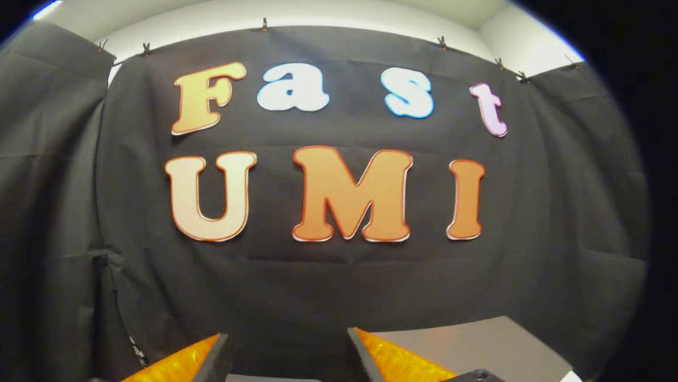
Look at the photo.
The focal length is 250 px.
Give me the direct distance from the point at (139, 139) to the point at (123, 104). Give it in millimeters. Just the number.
247
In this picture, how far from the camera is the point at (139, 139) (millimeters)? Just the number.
742
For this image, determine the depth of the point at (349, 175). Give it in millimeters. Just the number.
773
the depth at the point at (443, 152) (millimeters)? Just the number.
833
